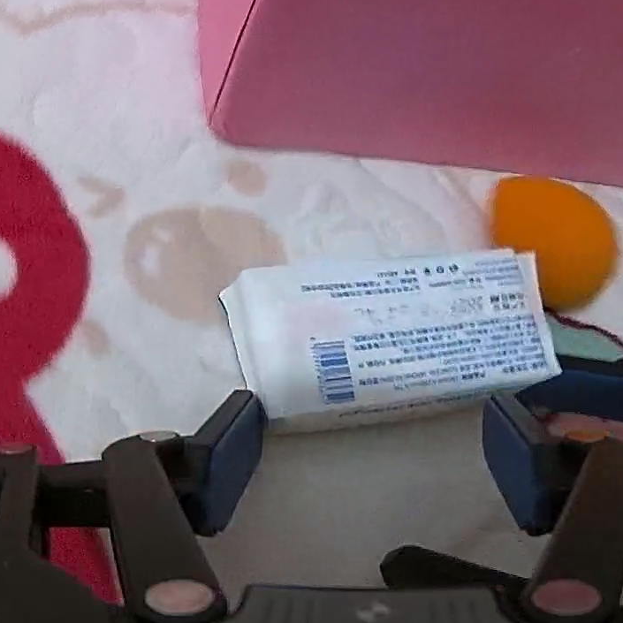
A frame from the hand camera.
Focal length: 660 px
**Question:** Sweeping the white packet at column 335, row 343 closer to the orange egg-shaped sponge: fingers go on which side of the white packet at column 335, row 343, left or right, in the camera view?
(A) left
(B) right
**Answer:** A

**Question:** For a narrow frame that holds only half the photo, left or right, which half should go in so the orange egg-shaped sponge is included?
(A) right
(B) left
**Answer:** A

